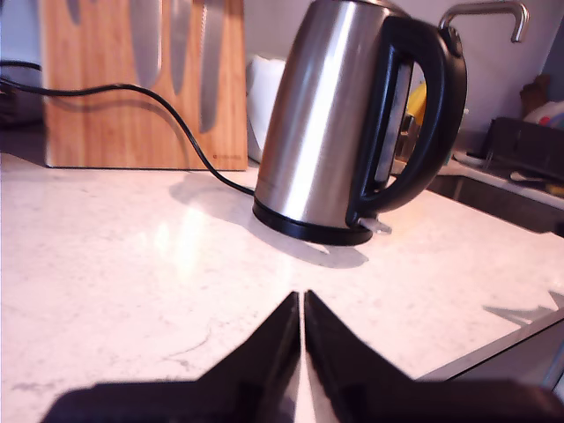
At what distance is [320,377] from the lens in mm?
96

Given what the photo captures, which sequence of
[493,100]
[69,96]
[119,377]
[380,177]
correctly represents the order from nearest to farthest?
1. [119,377]
2. [380,177]
3. [69,96]
4. [493,100]

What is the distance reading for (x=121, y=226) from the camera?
0.376 m

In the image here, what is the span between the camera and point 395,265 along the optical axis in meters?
0.420

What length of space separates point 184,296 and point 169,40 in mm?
433

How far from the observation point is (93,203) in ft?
1.358

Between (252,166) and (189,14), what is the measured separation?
25.5 cm

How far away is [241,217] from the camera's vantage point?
465 millimetres

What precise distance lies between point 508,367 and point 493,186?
89.2cm

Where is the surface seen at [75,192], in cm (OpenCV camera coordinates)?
(-23.4, -2.9, 43.4)

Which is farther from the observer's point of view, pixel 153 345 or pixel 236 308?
pixel 236 308

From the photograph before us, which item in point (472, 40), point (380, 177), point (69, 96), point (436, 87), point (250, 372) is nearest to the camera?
point (250, 372)

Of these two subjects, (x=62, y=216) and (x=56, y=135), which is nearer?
(x=62, y=216)

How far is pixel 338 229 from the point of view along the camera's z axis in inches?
16.90

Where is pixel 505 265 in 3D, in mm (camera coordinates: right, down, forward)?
(260, 56, 488)

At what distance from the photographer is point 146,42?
1.811 feet

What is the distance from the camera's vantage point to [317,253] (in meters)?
0.409

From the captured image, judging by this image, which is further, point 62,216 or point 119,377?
point 62,216

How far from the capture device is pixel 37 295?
255 mm

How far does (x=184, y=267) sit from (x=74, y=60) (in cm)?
34.8

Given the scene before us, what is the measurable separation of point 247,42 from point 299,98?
1.464 feet

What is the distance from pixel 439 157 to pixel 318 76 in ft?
0.459

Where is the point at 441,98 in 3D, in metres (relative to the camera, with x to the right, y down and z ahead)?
(0.125, -0.102, 0.337)
